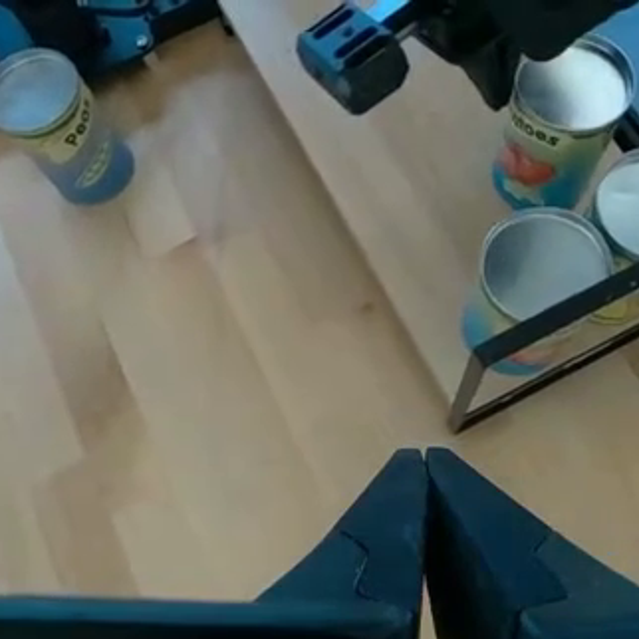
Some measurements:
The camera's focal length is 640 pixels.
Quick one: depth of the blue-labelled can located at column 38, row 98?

43.7 centimetres

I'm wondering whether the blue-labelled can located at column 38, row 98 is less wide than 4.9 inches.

Yes

